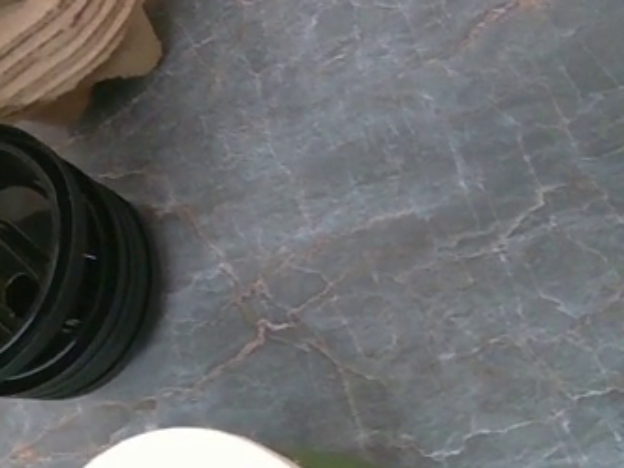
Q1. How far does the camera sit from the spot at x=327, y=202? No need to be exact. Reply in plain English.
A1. Depth: 0.27 metres.

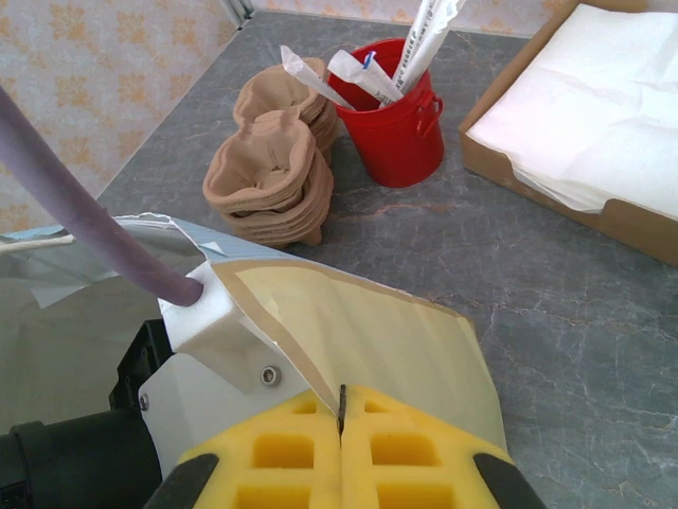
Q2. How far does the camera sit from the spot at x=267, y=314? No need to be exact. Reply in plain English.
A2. Depth: 0.09 metres.

